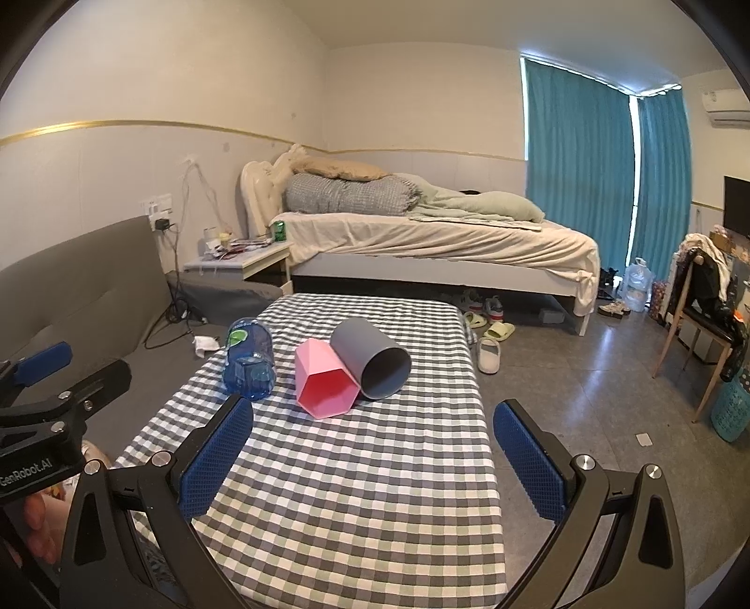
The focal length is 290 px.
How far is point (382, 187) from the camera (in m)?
1.68
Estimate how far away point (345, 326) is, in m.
0.38
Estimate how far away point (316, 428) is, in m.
0.29
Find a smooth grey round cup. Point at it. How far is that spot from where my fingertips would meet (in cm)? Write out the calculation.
Where the fingertips would meet: pixel (377, 394), depth: about 12.9 cm
Smooth grey round cup: pixel (363, 343), depth: about 33.4 cm
Forward = object depth - fingertip depth = 33.4 - 12.9 = 20.5 cm
Right of the fingertips: about -1.4 cm
Down from the fingertips: about -0.3 cm
Total distance = sqrt(forward^2 + right^2 + down^2) = sqrt(20.5^2 + (-1.4)^2 + (-0.3)^2) = 20.5 cm
